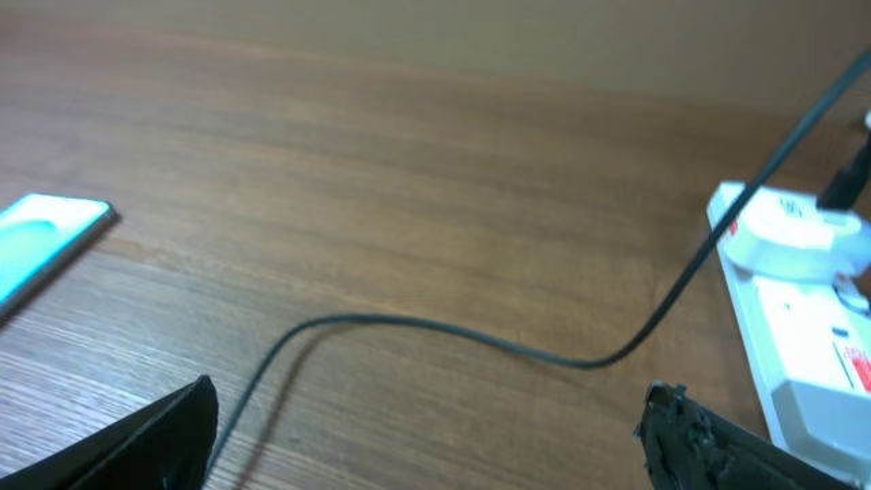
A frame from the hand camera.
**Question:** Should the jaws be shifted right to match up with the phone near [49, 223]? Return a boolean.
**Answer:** false

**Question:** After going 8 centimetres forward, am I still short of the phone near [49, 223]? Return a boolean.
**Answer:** true

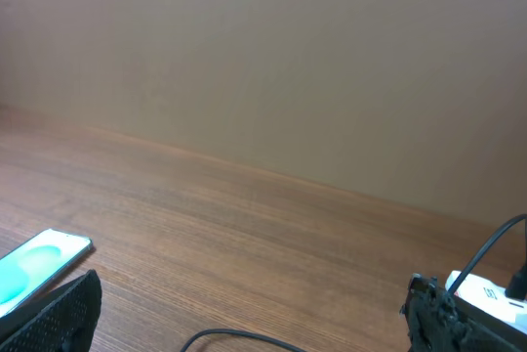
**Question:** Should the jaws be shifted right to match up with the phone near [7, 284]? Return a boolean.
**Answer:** false

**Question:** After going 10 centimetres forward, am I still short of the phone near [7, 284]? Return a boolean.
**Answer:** true

